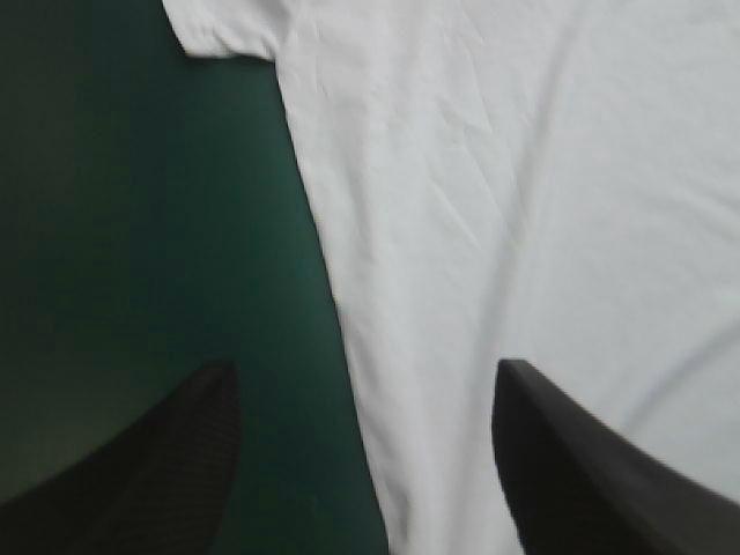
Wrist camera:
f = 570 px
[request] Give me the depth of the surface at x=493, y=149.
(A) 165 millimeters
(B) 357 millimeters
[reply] B
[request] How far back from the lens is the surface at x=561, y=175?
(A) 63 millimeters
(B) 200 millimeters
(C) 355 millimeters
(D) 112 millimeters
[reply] C
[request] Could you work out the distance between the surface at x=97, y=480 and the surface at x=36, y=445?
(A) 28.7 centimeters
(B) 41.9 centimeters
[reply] A
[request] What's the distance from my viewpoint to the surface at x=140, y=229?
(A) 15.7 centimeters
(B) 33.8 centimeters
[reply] B
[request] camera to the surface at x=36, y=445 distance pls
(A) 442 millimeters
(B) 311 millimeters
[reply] B
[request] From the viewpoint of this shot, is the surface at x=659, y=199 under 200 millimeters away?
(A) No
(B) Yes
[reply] A
